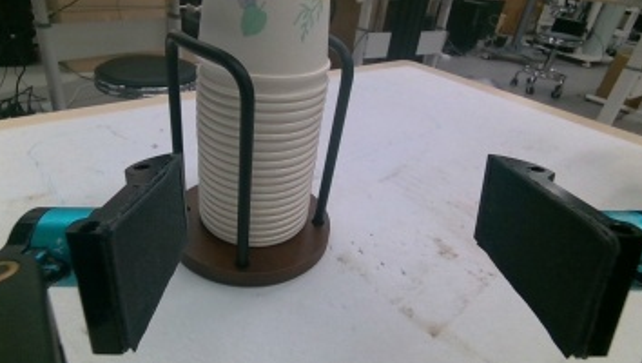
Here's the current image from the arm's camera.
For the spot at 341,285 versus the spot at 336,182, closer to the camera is the spot at 341,285.
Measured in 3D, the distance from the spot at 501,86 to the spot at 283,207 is 127.9 in.
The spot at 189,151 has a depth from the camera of 13.7 in.
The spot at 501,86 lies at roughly 120.7 in from the camera.
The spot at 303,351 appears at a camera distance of 7.6 in.
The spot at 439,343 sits 8.3 in from the camera.
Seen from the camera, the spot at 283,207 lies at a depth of 9.0 in.
